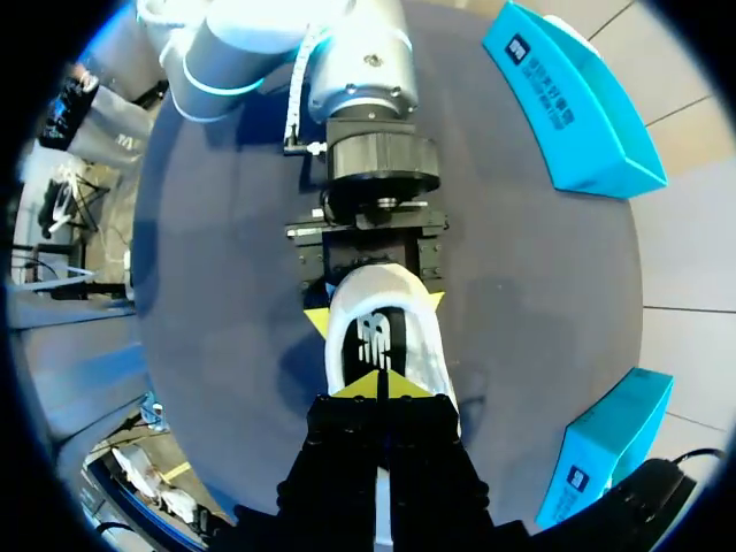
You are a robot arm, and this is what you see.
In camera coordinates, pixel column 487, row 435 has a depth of 26.3 cm.
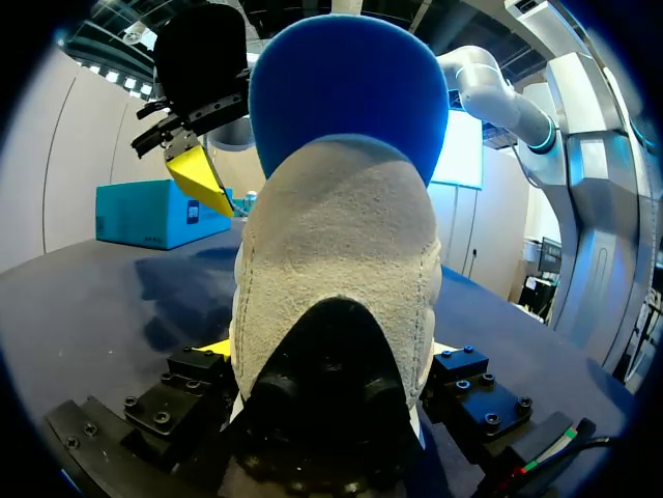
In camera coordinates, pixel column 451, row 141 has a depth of 132.3 cm.
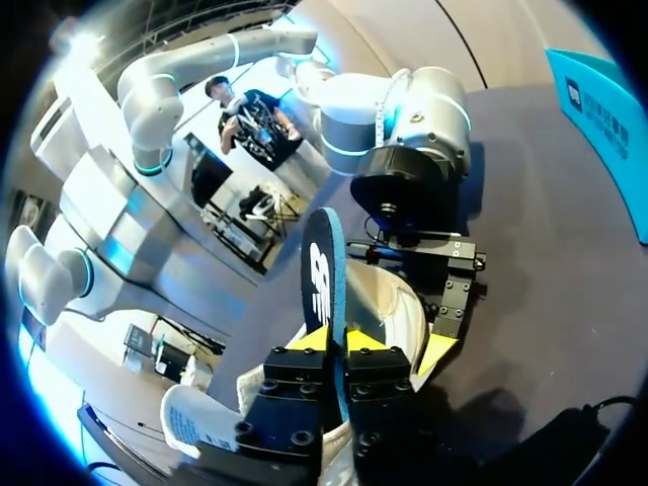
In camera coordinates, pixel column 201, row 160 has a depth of 203.5 cm.
